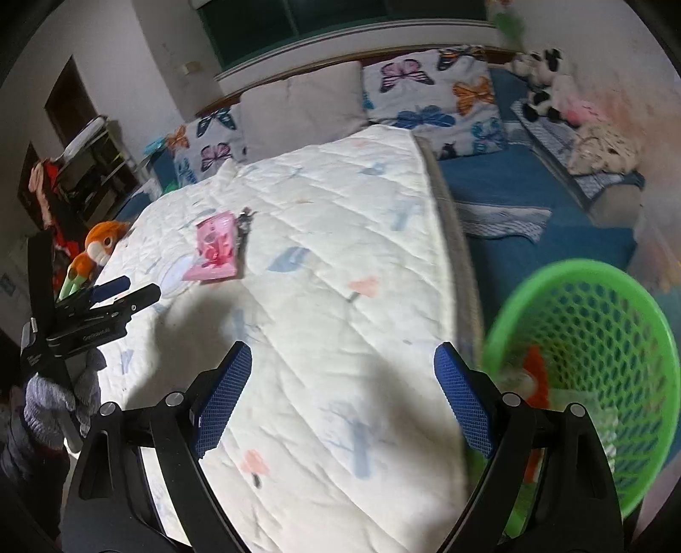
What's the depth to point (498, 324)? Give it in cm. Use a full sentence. The distance between the lens and point (498, 324) is 17.3 centimetres.
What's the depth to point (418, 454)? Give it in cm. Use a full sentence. The distance between the lens and point (418, 454) is 14.1 centimetres.
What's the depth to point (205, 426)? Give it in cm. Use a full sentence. The distance between the lens and point (205, 426) is 6.5 centimetres.
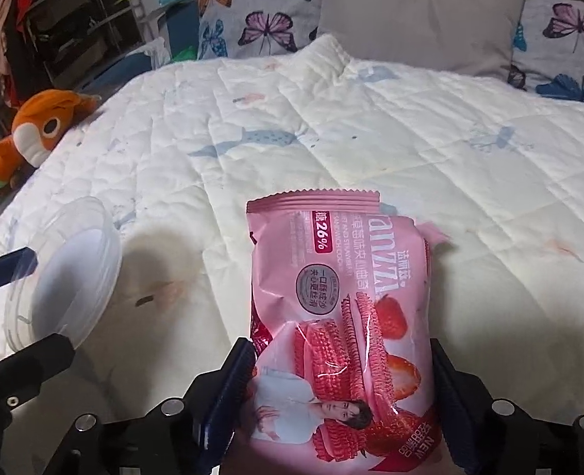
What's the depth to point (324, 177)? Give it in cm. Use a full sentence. The distance between the lens and point (324, 177) is 20.1 centimetres.
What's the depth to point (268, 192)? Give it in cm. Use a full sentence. The distance between the lens and point (268, 192) is 20.2 centimetres.
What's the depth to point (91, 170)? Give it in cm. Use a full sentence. The distance between the lens and point (91, 170) is 30.0 centimetres.
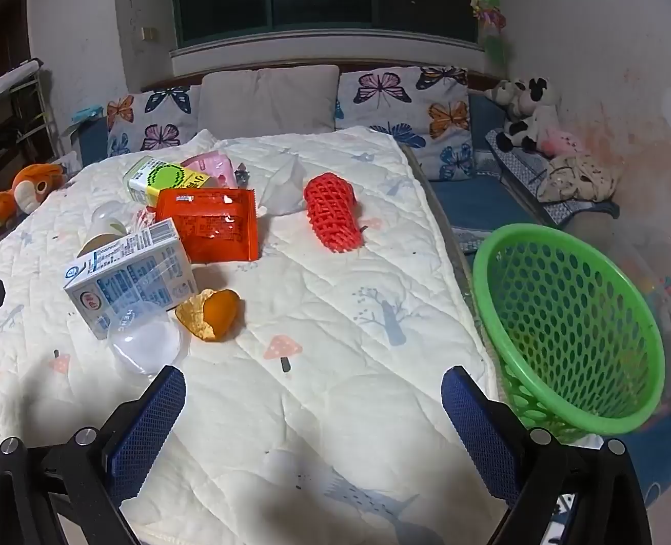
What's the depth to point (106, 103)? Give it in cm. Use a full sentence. The distance between the lens and point (106, 103) is 123.1 centimetres.
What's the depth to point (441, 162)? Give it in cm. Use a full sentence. The distance between the lens and point (441, 162) is 116.4 centimetres.
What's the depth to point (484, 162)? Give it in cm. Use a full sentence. The distance between the lens and point (484, 162) is 124.8 centimetres.
